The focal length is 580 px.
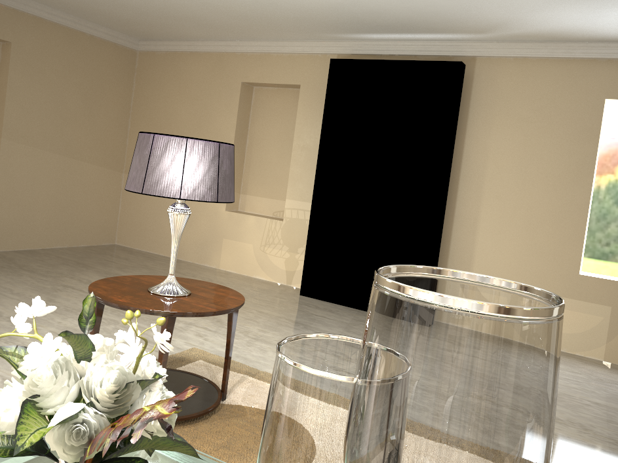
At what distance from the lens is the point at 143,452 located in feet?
17.4

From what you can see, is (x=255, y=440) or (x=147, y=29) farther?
(x=147, y=29)

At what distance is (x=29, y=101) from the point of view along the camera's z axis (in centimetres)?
544

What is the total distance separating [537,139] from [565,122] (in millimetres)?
233

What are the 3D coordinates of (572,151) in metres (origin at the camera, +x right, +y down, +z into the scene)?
(2.02, -0.61, 4.45)

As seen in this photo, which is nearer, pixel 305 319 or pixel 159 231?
pixel 305 319

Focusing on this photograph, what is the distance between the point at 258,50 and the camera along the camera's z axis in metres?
5.70

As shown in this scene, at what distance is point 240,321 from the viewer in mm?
4151

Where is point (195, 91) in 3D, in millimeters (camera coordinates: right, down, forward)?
(-1217, -1504, 6132)

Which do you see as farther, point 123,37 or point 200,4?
point 123,37

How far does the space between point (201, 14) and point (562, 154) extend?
3.22 meters

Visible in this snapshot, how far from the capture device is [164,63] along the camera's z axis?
20.7ft

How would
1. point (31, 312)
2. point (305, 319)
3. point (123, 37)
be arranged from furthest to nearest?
point (123, 37) → point (305, 319) → point (31, 312)

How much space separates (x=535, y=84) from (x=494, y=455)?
4.45 meters

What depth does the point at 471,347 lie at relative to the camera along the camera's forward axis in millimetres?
636

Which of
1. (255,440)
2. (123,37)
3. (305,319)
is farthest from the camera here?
(123,37)

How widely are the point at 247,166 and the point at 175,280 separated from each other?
3.67m

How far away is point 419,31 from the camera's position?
4643 mm

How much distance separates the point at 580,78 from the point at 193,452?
4.24 m

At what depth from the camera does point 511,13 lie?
389cm

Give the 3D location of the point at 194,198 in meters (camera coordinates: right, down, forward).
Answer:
(-0.46, -0.13, 2.33)

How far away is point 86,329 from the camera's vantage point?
45.6 inches

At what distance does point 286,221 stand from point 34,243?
2.53 metres
